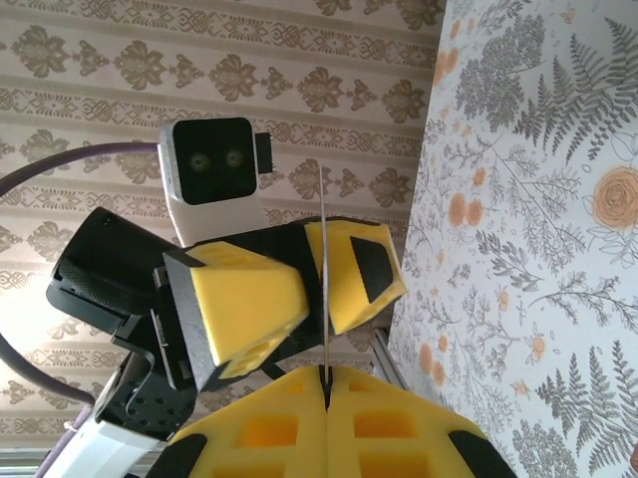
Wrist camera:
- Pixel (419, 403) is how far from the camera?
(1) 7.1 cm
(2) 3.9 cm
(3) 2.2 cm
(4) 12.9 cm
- 1
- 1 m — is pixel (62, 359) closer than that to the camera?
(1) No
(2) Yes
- 2
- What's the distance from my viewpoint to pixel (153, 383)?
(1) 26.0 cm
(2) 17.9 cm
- 1
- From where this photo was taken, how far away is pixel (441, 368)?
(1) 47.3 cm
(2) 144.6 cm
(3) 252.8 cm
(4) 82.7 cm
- 1
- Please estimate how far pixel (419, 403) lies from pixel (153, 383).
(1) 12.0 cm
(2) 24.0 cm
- 2
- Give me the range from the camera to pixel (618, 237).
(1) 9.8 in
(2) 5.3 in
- 1
